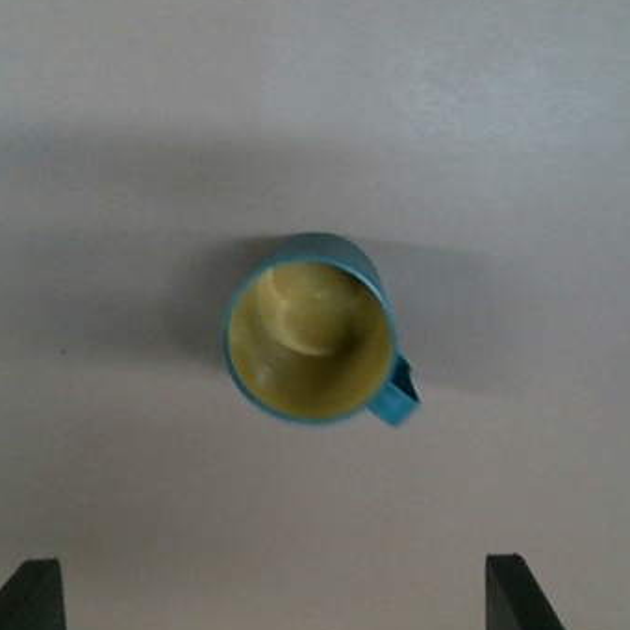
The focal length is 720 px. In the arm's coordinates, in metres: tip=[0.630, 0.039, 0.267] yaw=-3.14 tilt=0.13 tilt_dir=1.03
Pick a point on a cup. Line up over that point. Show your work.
Cup: at (310, 336)
Spot straight below the gripper: (333, 301)
Gap right in the picture: about -0.013 m
Gap up in the picture: about -0.022 m
Picture right, in the arm's axes = (cos(yaw), sin(yaw)) = (cos(-3.14), sin(-3.14)) = (-1.000, -0.002)
Picture up, in the arm's axes = (-sin(yaw), cos(yaw)) = (0.002, -1.000)
Move = gap right * picture right + gap up * picture up = -0.013 * (-1.000, -0.002) + (-0.022) * (0.002, -1.000) = (0.013, 0.022) m
Goal = tip + move = (0.630, 0.039) + (0.013, 0.022) = (0.643, 0.061) m
Length of the move = sqrt(0.013^2 + 0.022^2) = 0.026 m
Lined up already (within 0.02 m)? 0.026 >= 0.02, so no
